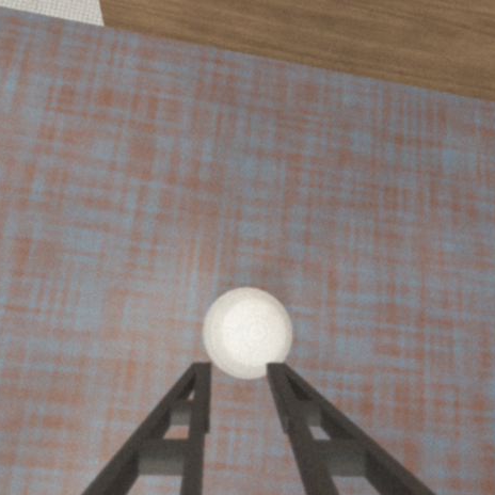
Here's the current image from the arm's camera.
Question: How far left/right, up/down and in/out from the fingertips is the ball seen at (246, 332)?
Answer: right by 0.5 centimetres, up by 0.1 centimetres and forward by 3.5 centimetres

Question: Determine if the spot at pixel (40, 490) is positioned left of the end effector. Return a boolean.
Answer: true

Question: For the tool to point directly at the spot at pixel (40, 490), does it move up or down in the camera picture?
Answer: down

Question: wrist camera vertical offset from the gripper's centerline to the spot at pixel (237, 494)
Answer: down by 8.1 centimetres

